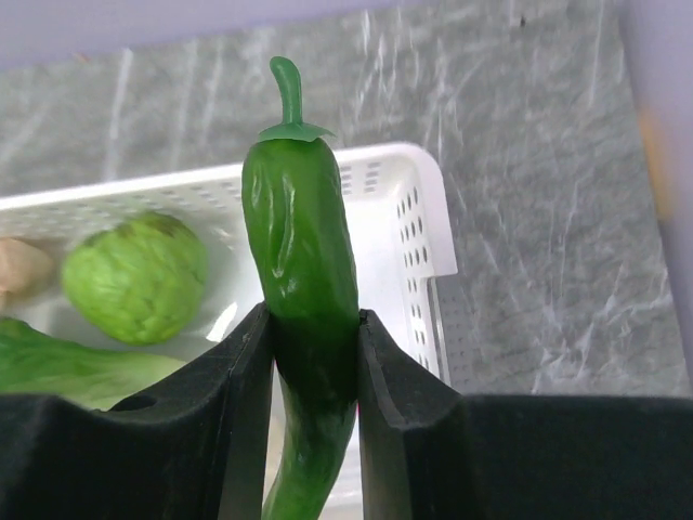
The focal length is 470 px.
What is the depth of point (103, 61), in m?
0.314
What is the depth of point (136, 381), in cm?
24.4
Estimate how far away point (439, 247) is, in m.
0.220
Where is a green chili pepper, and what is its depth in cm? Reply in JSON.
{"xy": [290, 173], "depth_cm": 11.5}
